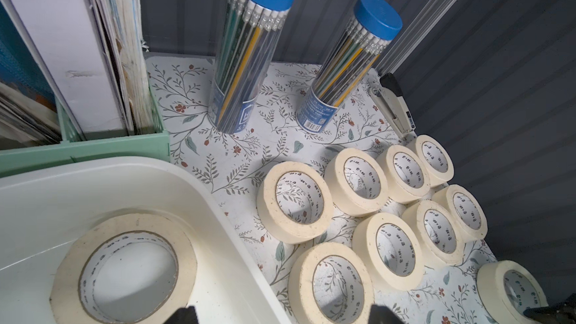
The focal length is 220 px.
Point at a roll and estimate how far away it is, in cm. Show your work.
Pixel: (330, 279)
Endpoints: (288, 286), (373, 298)
Size in pixels = √((373 - 288)² + (298 - 286)²) = 86 px
Physical size ≈ 11.9 cm
Distance = focal length · physical size / size in pixels = 220 · 11.9 / 86 = 30.4 cm
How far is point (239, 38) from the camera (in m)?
0.243
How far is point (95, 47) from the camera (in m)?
0.183
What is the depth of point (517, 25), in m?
0.454
